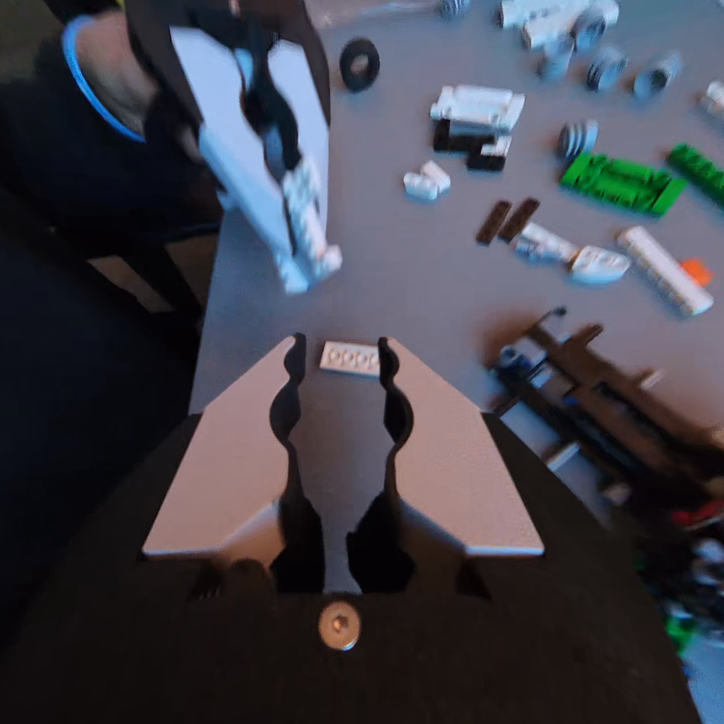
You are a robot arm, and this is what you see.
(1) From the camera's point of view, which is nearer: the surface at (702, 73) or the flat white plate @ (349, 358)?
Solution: the flat white plate @ (349, 358)
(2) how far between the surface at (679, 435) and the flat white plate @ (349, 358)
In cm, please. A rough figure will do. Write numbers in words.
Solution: fifteen centimetres
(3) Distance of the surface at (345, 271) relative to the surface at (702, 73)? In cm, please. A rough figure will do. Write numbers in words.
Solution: twenty-five centimetres
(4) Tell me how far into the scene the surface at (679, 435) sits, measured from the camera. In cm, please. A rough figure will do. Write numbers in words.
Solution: fifteen centimetres
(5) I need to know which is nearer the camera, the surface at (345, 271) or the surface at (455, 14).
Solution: the surface at (345, 271)
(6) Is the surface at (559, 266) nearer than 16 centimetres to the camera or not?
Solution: no
